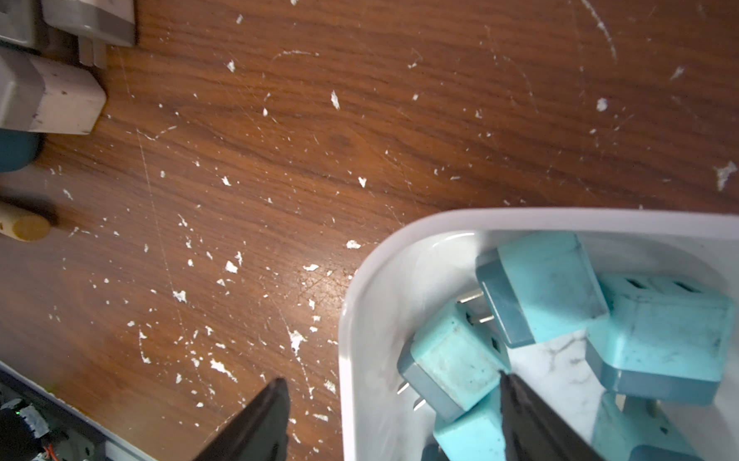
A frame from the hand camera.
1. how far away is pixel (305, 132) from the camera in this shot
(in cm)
16.8 centimeters
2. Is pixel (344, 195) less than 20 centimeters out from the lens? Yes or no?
Yes
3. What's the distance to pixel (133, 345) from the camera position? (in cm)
25.9 centimeters
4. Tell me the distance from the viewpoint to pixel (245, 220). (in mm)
194 millimeters
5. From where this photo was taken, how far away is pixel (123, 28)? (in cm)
18.7 centimeters
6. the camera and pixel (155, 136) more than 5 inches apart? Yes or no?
Yes
